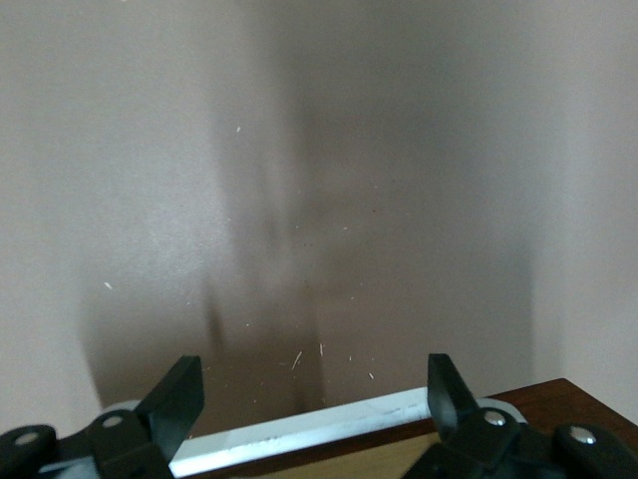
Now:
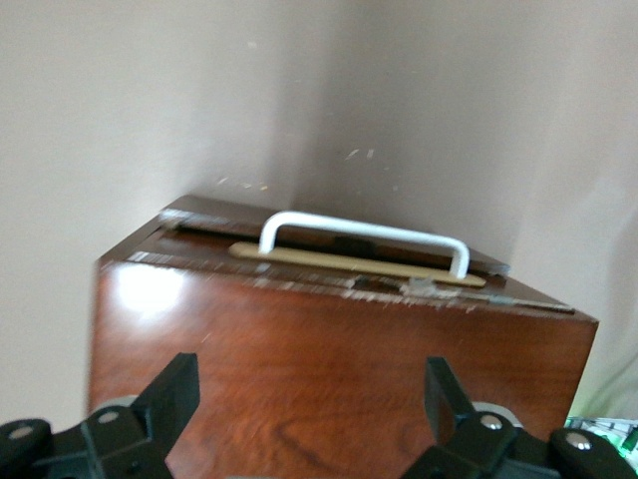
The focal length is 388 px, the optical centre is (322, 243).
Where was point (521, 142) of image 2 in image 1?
[531, 256]
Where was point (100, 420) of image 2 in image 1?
on the gripper
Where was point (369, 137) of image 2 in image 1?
[316, 333]
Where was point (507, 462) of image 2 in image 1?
on the gripper
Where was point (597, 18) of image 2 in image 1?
[590, 57]
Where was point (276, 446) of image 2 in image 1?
out of view
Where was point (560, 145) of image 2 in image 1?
[589, 237]
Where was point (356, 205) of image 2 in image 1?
hidden
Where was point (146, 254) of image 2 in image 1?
out of view
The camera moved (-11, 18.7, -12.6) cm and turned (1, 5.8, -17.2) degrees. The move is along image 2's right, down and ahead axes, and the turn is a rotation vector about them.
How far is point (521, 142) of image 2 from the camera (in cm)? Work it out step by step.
Match in image 1: (531, 256)
Lens distortion: small
Without the rotation = (531, 256) rotated by (-1, -5.8, 17.2) degrees = (470, 315)
Shift in y = 315 - 142 = 173 px
Pixels from centre = 315 - 243 = 72 px
Depth = (focal length * move down - pixels from centre * move ahead) / shift = (388 * 18.7 - 72 * (-12.6)) / 173 = (7255.6 - (-907.2)) / 173 = 8162.8 / 173 = 47.2 cm
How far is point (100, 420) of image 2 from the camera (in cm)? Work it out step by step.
Match in image 1: it moves with the camera, so can't triangulate
Depth by eye ≈ 11.1 cm
